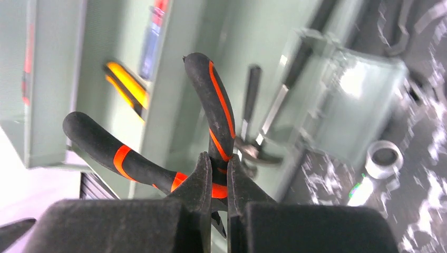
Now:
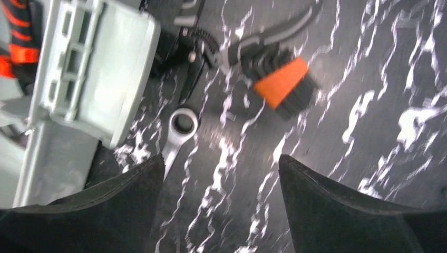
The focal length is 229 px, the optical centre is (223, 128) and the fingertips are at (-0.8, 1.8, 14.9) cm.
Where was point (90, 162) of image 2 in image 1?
[286, 187]
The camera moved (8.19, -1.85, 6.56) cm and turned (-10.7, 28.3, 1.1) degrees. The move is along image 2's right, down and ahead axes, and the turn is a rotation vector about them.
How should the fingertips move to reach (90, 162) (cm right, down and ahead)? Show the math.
Match in image 1: (286, 187)
Lens distortion: small
Without the rotation = (286, 187) rotated by (10.7, -28.3, -1.1) degrees = (171, 142)
Disparity in x = 171 − 90 = 81 px
Pixels from centre = 171 − 223 = -52 px
Depth = (focal length × move right − pixels from centre × move ahead) ÷ disparity = (229 × 8.19 − (-52) × 6.56) ÷ 81 = (1875.51 − (-341.12)) ÷ 81 = 2216.63 ÷ 81 = 27.4 cm
Right of the camera ≈ -16.1 cm
Down from the camera ≈ 4.1 cm
From the fingertips = (right, down, depth) − fingertips = (-16.1, 4.1, 27.4) − (-0.8, 1.8, 14.9) = (-15.3, 2.3, 12.5) cm
If I closed now, would that point be between the fingertips? no
